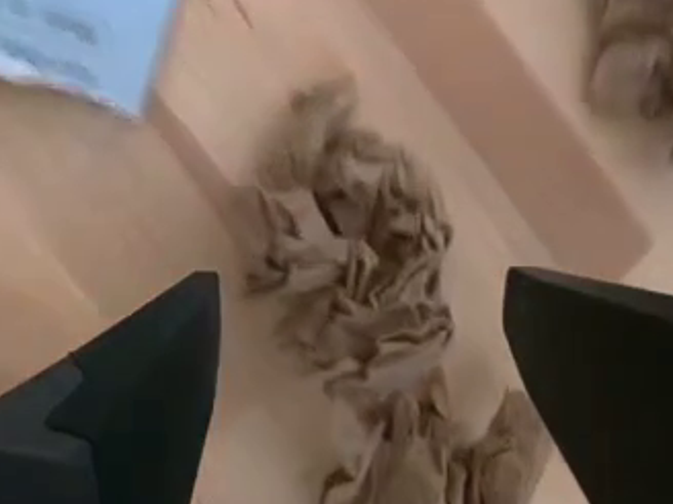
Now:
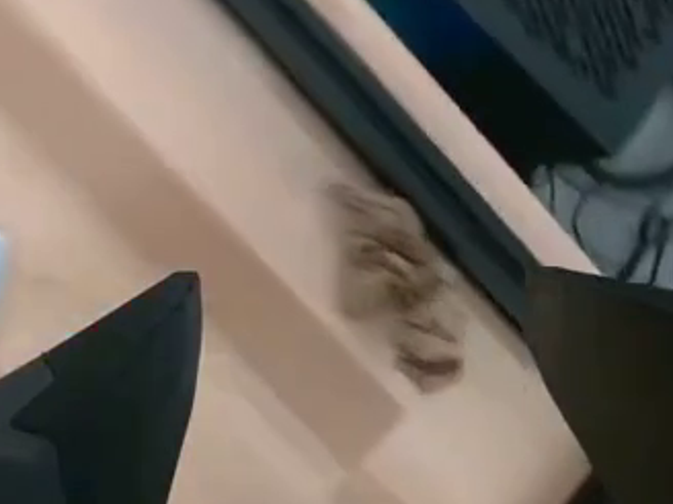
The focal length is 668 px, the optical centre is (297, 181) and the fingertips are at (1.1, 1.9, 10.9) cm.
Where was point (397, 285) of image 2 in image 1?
[663, 64]
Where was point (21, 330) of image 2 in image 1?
[203, 64]
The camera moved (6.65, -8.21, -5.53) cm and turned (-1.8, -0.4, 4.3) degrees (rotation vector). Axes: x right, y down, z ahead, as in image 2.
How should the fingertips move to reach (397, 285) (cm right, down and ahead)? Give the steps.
Same point in image 1: (663, 64)
Lens distortion: small
Corrected for the turn = (663, 64) rotated by (1.8, 0.4, -4.3) degrees = (661, 14)
Parallax in y = 14 − 285 = -271 px
Pixels from centre = 14 − 181 = -167 px
Depth = (focal length × move down − pixels from centre × move ahead) ÷ parallax = (668 × (-8.21) − (-167) × (-5.53)) ÷ (-271) = (-5484.28 − 923.51) ÷ (-271) = -6407.79 ÷ (-271) = 23.6 cm
Right of the camera = (x − centre x) × depth ÷ focal length = (397 − 297) × 23.6 ÷ 668 = 3.5 cm
Down from the camera = (y − centre y) × depth ÷ focal length = (285 − 181) × 23.6 ÷ 668 = 3.7 cm
From the fingertips = (right, down, depth) − fingertips = (3.5, 3.7, 23.6) − (1.1, 1.9, 10.9) = (2.4, 1.8, 12.7) cm
Is that point where the fingertips would close? no
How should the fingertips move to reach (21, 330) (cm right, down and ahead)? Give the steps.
Same point in image 1: (203, 64)
Lens distortion: small
Corrected for the turn = (203, 64) rotated by (1.8, 0.4, -4.3) degrees = (198, 50)
Parallax in y = 50 − 330 = -280 px
Pixels from centre = 50 − 181 = -131 px
Depth = (focal length × move down − pixels from centre × move ahead) ÷ parallax = (668 × (-8.21) − (-131) × (-5.53)) ÷ (-280) = (-5484.28 − 724.43) ÷ (-280) = -6208.71 ÷ (-280) = 22.2 cm
Right of the camera = (x − centre x) × depth ÷ focal length = (21 − 297) × 22.2 ÷ 668 = -9.2 cm
Down from the camera = (y − centre y) × depth ÷ focal length = (330 − 181) × 22.2 ÷ 668 = 5.0 cm
From the fingertips = (right, down, depth) − fingertips = (-9.2, 5.0, 22.2) − (1.1, 1.9, 10.9) = (-10.3, 3.1, 11.3) cm
Is that point where the fingertips would close? no
